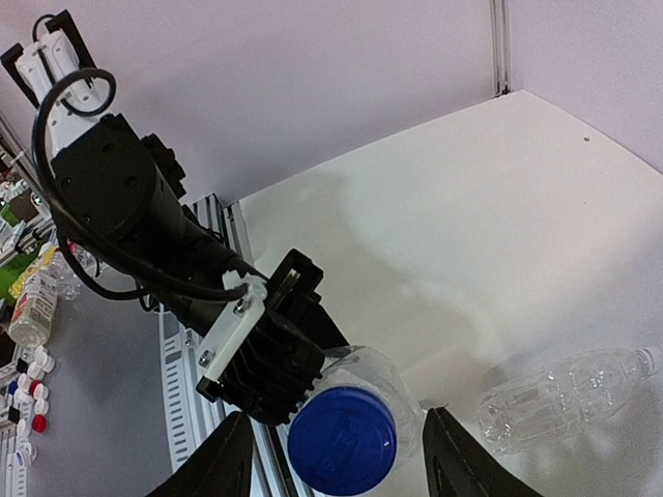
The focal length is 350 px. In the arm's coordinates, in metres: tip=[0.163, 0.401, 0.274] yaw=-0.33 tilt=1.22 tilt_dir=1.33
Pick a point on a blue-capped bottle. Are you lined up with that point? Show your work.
Blue-capped bottle: at (357, 429)
Spot straight below the gripper: (337, 429)
Gap right in the image ≈ 0.009 m
Gap up in the image ≈ -0.003 m
Image right, in the arm's axes = (cos(yaw), sin(yaw)) = (cos(-0.33), sin(-0.33)) = (0.946, -0.324)
Image up, in the arm's axes = (-sin(yaw), cos(yaw)) = (0.324, 0.946)
Move = gap right * image right + gap up * image up = 0.009 * (0.946, -0.324) + (-0.003) * (0.324, 0.946) = (0.008, -0.006) m
New position = tip + move = (0.163, 0.401) + (0.008, -0.006) = (0.171, 0.395) m
Distance to move = sqrt(0.008^2 + (-0.006)^2) = 0.010 m
Lined up (within 0.02 m)? 0.010 < 0.02, so yes
